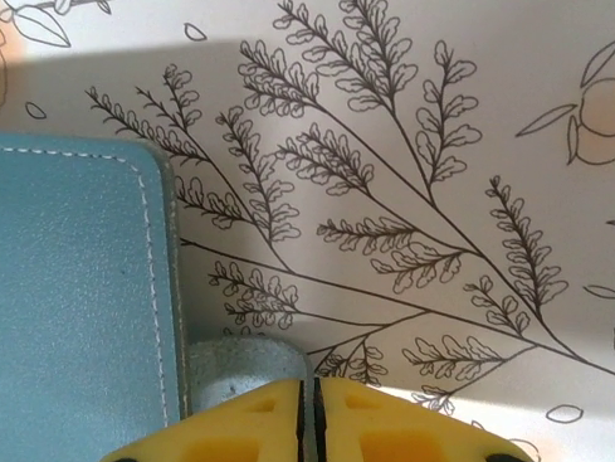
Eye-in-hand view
Estimate the camera's range to the spot at [239, 166]. Reply in plain English. -> Seen from the camera, the spot at [239, 166] lies at a depth of 9.1 centimeters.
The spot at [294, 144] — depth? Reply in plain English. -> The distance from the camera to the spot at [294, 144] is 8.7 centimeters.
Distance of the spot at [244, 190] from the lens? Reply in plain English. -> The distance between the camera and the spot at [244, 190] comes out to 9.2 centimeters.
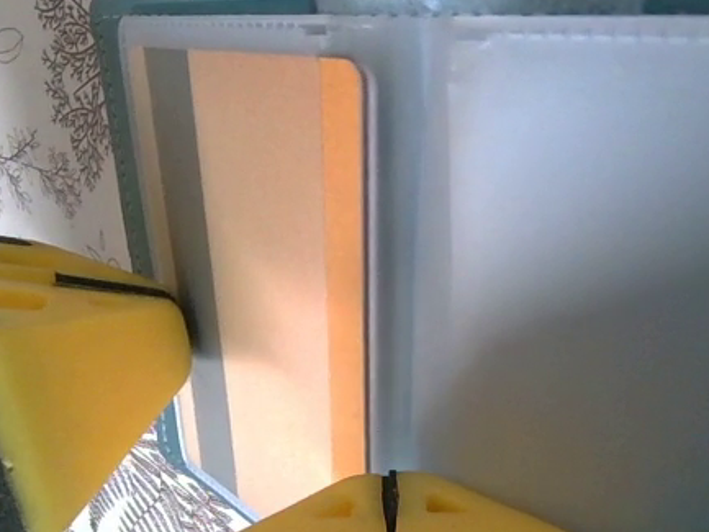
Estimate the camera's range to the spot at [269, 123]. Reply in plain English. -> Seen from the camera, the spot at [269, 123] lies at a depth of 8.8 centimeters.
The spot at [495, 94] — depth? Reply in plain English. -> The distance from the camera to the spot at [495, 94] is 6.7 centimeters.
Distance of the spot at [280, 43] from the lens? Reply in plain English. -> The distance between the camera and the spot at [280, 43] comes out to 8.3 centimeters.
